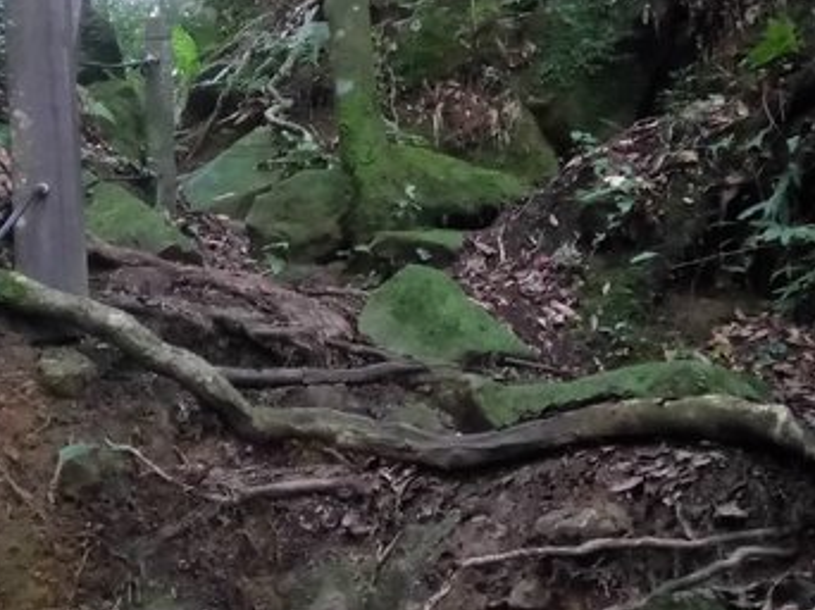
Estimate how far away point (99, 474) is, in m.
5.398
